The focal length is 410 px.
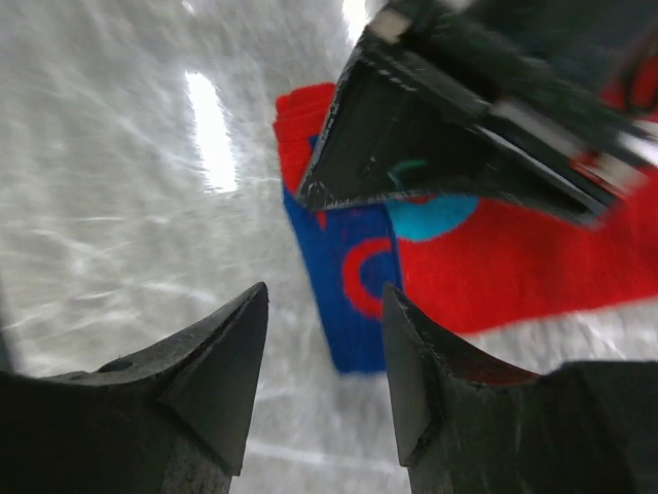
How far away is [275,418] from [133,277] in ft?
0.365

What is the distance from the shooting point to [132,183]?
0.214 metres

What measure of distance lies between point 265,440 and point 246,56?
0.211m

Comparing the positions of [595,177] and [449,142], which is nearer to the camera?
[595,177]

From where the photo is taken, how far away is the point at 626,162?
0.115m

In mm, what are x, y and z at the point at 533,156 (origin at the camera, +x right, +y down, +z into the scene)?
(62, -28, 127)

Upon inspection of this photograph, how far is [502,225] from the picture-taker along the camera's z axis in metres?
0.210

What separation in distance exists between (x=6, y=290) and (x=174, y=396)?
217mm

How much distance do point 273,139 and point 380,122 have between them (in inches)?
3.06

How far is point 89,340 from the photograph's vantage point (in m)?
0.223

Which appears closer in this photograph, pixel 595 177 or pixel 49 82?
pixel 595 177

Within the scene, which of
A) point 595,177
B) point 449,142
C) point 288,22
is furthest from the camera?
point 288,22

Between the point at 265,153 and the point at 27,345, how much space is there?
0.171 m

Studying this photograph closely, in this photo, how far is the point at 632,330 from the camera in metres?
0.225

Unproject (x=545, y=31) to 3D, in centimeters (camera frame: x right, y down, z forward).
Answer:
(6.0, -6.2, 11.5)

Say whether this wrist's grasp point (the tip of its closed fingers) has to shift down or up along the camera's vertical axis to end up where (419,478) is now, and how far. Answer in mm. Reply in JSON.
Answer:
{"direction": "down", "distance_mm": 31}

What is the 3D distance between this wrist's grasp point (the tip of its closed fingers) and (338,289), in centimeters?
6.9

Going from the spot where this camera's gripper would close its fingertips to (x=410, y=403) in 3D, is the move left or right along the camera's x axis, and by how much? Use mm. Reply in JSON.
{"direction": "right", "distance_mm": 21}

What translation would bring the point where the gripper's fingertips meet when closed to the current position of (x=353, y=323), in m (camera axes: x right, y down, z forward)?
(0.014, 0.024, 0.071)

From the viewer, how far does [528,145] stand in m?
0.126

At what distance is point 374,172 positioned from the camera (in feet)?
0.544

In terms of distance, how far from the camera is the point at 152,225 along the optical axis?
21.6 cm

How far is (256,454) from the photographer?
0.231 m

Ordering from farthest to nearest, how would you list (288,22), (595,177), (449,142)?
1. (288,22)
2. (449,142)
3. (595,177)

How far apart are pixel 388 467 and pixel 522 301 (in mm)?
122

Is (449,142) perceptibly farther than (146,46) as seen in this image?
No

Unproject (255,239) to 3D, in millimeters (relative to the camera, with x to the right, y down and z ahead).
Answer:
(-44, -3, 218)
